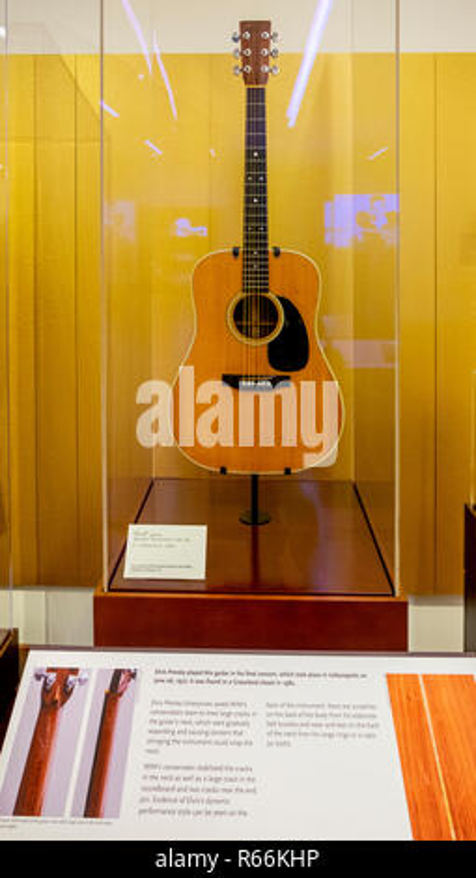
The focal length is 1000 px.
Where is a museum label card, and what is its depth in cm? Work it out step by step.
Position in the image: (167, 552)
Edge pixels: (126, 553), (206, 550)
Size in the image = √((206 - 126)² + (553 - 550)²) = 80 px
Actual size ≈ 16.3 cm
Distance = focal length · actual size / size in the image = 1000 · 16.3 / 80 = 203.8 cm
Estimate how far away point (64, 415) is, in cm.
293.7
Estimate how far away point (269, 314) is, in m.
2.267
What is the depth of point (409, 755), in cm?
141.6
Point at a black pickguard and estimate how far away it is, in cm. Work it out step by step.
Position in the image: (290, 340)
Edge pixels: (288, 370), (292, 303)
Size in the image = √((292 - 288)² + (370 - 303)²) = 67 px
Actual size ≈ 15.3 cm
Distance = focal length · actual size / size in the image = 1000 · 15.3 / 67 = 228.4 cm
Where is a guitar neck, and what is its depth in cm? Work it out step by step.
Position in the image: (254, 195)
Edge pixels: (254, 292), (256, 86)
Size in the image = √((256 - 254)² + (292 - 86)²) = 206 px
Actual size ≈ 46.9 cm
Distance = focal length · actual size / size in the image = 1000 · 46.9 / 206 = 227.7 cm
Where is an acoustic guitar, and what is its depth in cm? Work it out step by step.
Position in the image: (258, 327)
Edge pixels: (254, 21), (258, 473)
Size in the image = √((258 - 254)² + (473 - 21)²) = 452 px
Actual size ≈ 102.8 cm
Distance = focal length · actual size / size in the image = 1000 · 102.8 / 452 = 227.4 cm
